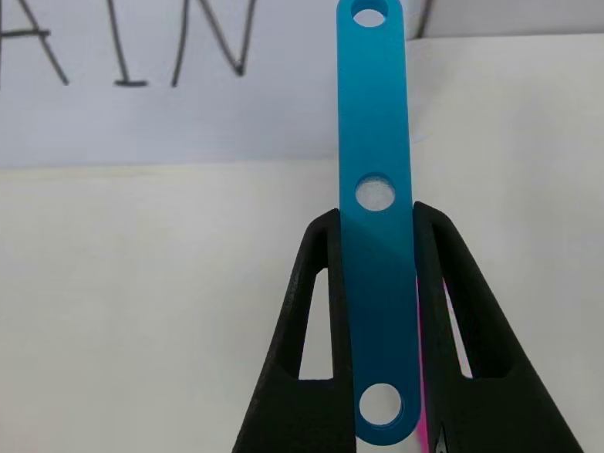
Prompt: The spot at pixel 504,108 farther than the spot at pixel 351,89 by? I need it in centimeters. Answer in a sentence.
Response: The spot at pixel 504,108 is farther by 16.1 centimetres.

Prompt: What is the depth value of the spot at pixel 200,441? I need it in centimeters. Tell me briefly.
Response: Looks like 23.3 centimetres.

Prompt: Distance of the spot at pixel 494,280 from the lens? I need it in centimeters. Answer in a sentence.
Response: I'd say 25.7 centimetres.

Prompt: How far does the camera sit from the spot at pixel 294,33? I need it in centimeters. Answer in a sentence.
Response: It's roughly 26.7 centimetres from the lens.

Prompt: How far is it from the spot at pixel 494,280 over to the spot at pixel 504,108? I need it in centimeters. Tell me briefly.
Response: 11.0 centimetres

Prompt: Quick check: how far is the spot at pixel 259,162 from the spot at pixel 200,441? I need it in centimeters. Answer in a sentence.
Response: My estimate is 14.7 centimetres.

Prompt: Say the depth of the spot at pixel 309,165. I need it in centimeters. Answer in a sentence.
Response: Its depth is about 28.2 centimetres.

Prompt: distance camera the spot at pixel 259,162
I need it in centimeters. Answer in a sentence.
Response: It's roughly 28.6 centimetres from the lens.

